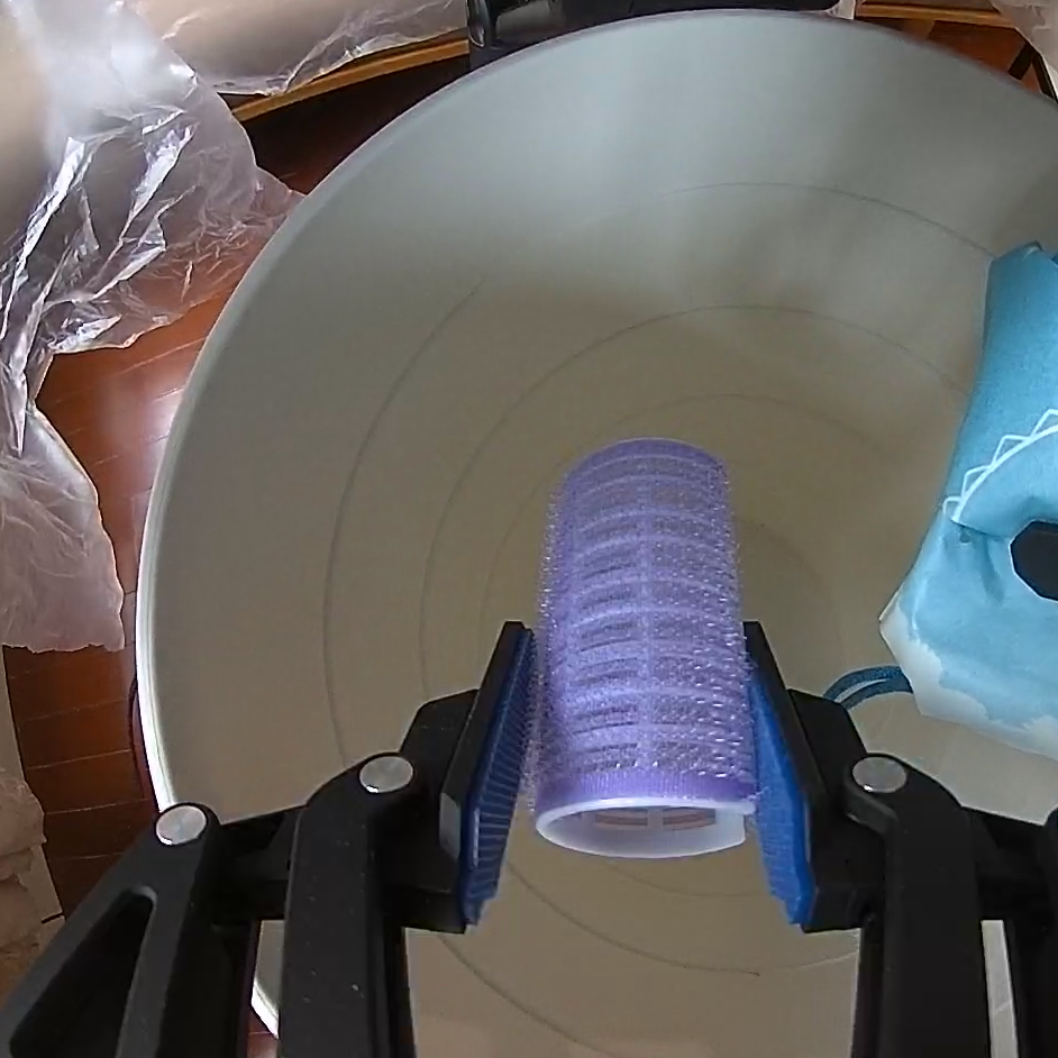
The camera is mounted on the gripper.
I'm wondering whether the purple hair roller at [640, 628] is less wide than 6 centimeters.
Yes.

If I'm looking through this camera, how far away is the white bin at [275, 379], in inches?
4.8

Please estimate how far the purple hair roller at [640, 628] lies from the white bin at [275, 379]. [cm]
8.4

